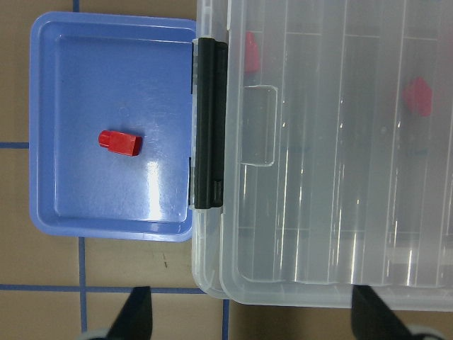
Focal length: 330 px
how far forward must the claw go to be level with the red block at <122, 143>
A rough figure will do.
13 in
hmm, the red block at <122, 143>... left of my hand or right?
Left
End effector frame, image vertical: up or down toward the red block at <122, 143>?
Up
